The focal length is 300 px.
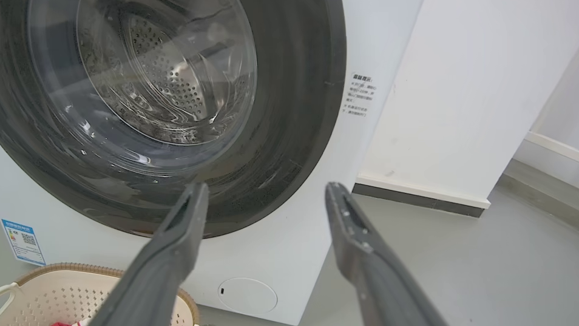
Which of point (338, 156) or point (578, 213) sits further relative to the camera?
point (578, 213)

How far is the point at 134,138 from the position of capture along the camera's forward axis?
1.437ft

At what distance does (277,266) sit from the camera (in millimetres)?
515

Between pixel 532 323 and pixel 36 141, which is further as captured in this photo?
pixel 532 323

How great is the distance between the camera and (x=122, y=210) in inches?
16.90

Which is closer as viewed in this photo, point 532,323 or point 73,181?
point 73,181

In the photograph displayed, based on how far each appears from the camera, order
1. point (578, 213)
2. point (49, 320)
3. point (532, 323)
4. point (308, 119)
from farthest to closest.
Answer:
point (578, 213) → point (532, 323) → point (49, 320) → point (308, 119)

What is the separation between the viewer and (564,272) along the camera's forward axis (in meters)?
0.974

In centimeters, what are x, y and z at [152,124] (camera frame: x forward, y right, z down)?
(44.0, -21.1, -5.9)

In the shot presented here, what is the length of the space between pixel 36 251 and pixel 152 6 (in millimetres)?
538

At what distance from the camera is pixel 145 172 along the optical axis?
0.424 meters

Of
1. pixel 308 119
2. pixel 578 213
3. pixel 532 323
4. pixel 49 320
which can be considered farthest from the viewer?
pixel 578 213

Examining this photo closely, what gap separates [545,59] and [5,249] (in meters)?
1.484

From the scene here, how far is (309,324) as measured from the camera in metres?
0.640

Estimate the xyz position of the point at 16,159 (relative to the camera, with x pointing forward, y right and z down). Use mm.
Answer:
(395, -403, -6)

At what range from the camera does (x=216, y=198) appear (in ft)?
1.344

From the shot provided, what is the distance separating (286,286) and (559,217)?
52.97 inches

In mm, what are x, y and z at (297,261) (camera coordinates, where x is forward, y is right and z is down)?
(504, 13, 167)

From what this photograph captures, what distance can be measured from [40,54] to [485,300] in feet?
3.538

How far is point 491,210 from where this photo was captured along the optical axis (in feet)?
3.998

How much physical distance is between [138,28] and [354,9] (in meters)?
0.274

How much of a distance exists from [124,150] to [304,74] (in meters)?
0.295

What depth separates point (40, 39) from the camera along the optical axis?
355mm
